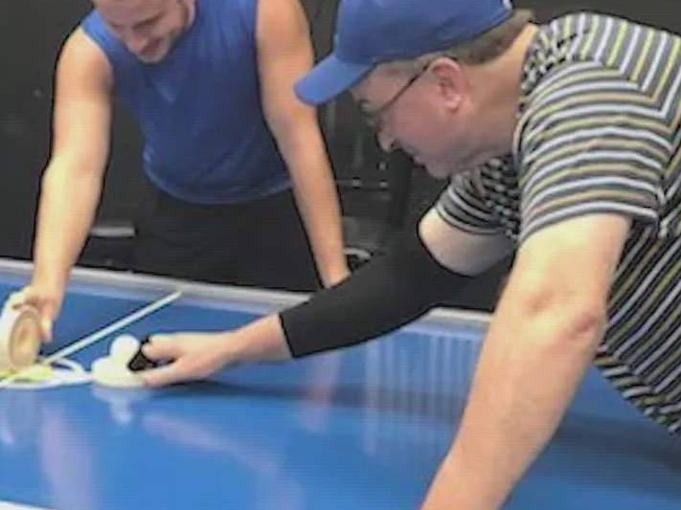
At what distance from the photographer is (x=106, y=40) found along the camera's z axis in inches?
118

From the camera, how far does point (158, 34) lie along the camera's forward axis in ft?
9.31

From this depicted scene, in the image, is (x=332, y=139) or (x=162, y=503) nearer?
(x=162, y=503)

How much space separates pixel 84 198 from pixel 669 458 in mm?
1207

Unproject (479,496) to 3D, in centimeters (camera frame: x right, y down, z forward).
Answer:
(13, 23, 163)

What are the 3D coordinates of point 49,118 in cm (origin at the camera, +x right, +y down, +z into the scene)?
(-78, -37, 445)

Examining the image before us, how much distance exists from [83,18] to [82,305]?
1.65m

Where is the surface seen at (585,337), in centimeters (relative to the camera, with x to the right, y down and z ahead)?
(23, 8, 162)

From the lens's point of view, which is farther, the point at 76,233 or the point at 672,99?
the point at 76,233

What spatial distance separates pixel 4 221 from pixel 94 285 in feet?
5.50

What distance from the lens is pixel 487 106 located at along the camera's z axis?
6.09ft

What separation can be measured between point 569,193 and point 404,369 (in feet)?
2.80

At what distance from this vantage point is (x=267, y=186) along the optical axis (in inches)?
129

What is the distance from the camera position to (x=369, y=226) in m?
4.04

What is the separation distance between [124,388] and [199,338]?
0.13 metres

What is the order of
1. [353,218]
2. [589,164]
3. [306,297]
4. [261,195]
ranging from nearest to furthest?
[589,164] < [306,297] < [261,195] < [353,218]

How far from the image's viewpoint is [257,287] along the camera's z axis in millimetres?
3297

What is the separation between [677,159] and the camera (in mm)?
1744

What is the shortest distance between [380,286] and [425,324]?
1.34 feet

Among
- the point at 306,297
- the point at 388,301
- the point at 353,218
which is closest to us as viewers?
the point at 388,301

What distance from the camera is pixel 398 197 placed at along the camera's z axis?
416 centimetres

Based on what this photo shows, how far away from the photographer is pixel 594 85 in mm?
1713
